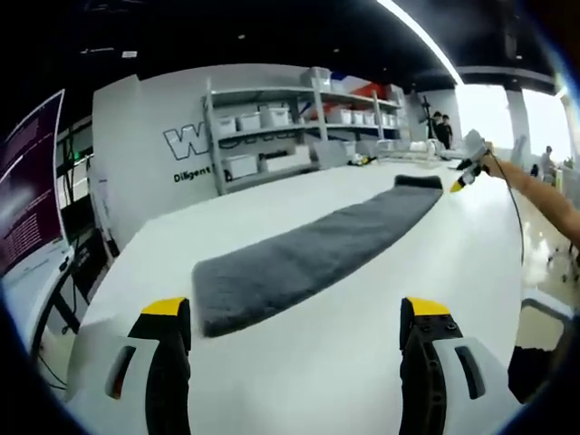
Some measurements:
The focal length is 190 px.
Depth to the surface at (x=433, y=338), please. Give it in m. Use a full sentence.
Measured from the camera, the surface at (x=433, y=338) is 0.06 m away.
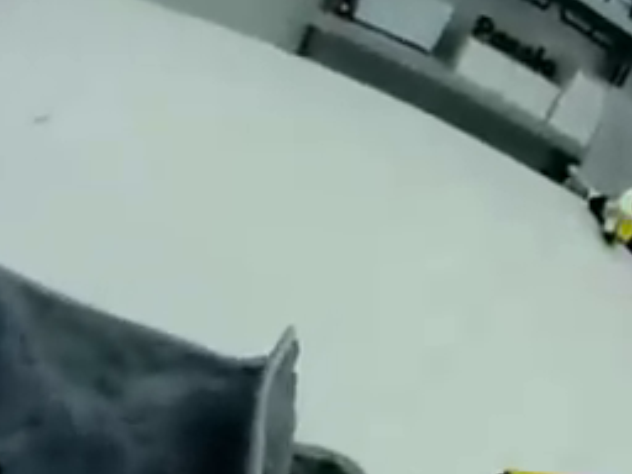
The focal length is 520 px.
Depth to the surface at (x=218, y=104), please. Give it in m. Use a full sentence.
Measured from the camera, the surface at (x=218, y=104) is 0.55 m away.
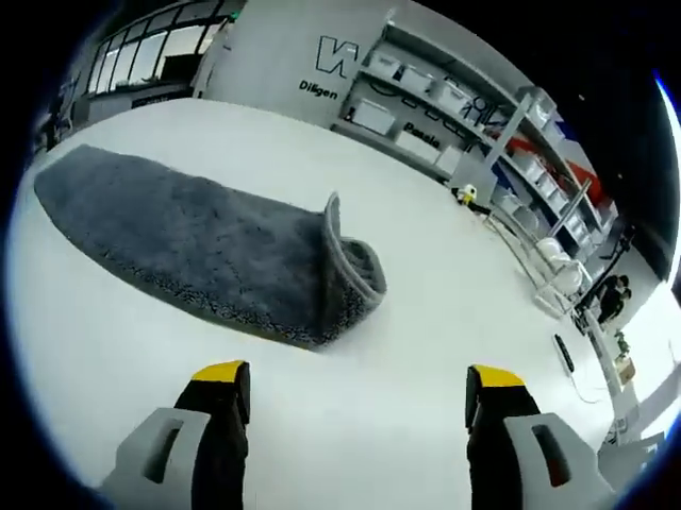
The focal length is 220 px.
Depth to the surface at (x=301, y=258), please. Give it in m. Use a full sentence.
Measured from the camera, the surface at (x=301, y=258) is 0.21 m away.
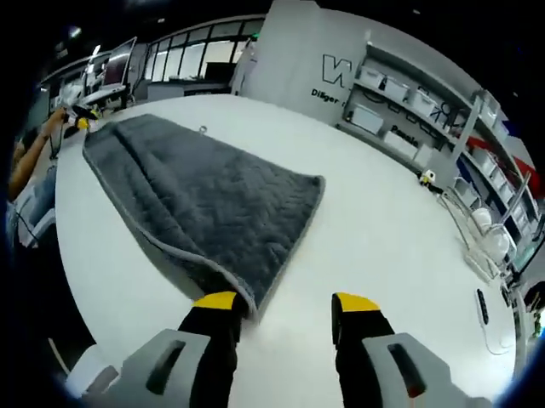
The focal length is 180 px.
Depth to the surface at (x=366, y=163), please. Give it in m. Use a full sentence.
Measured from the camera, the surface at (x=366, y=163) is 0.59 m away.
